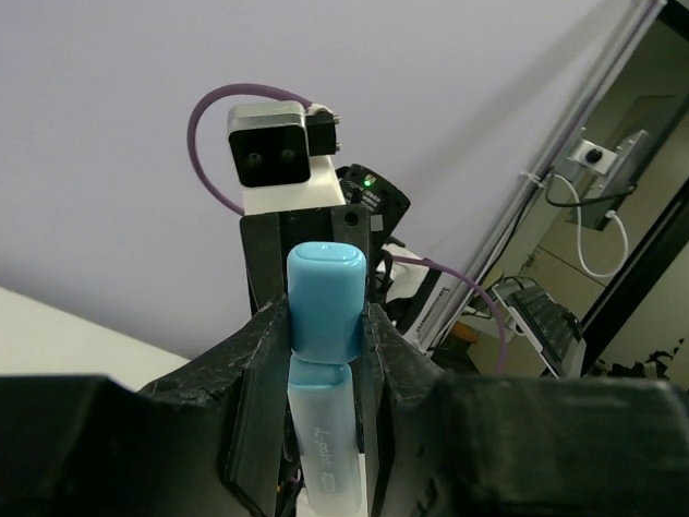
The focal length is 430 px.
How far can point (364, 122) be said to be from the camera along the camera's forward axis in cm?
66.7

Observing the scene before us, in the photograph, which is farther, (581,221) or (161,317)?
(161,317)

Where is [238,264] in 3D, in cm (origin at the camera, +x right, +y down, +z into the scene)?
(-18.4, 1.0, 74.1)

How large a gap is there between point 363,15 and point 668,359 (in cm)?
361.4

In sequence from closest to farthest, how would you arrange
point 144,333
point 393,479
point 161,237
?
point 393,479 → point 161,237 → point 144,333

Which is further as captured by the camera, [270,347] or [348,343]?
[348,343]

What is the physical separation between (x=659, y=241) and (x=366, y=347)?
11.835ft

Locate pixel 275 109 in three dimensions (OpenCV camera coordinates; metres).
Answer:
(-0.037, -0.078, 0.226)

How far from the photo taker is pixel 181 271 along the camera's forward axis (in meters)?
0.735

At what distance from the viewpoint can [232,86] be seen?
62.0 centimetres

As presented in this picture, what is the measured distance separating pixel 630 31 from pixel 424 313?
1.792ft

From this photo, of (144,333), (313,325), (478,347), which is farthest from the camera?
(478,347)

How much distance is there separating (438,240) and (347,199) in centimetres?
46.2

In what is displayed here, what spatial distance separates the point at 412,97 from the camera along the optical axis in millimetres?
658

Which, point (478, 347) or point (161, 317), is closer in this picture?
point (161, 317)

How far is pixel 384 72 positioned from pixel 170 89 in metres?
0.323

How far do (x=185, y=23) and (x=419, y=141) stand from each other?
0.384 m

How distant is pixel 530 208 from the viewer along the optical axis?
73.5 cm

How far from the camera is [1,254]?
2.299 feet

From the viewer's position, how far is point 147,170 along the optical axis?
678 mm

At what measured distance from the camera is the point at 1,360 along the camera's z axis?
1.832ft

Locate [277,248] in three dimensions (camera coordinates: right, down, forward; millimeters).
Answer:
(-34, -5, 220)

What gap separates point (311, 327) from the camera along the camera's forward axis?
0.135 m
